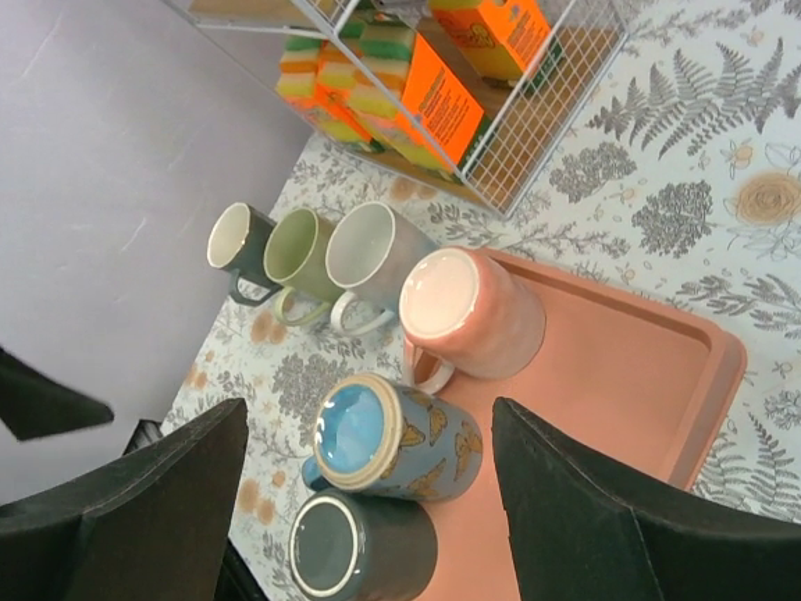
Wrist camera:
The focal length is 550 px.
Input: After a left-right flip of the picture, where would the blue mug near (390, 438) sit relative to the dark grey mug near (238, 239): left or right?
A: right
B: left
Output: B: left
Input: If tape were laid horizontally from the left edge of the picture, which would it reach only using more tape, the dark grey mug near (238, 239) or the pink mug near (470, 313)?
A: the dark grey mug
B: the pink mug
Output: B: the pink mug
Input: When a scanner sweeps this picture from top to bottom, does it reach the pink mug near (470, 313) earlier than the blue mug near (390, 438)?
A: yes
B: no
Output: A: yes
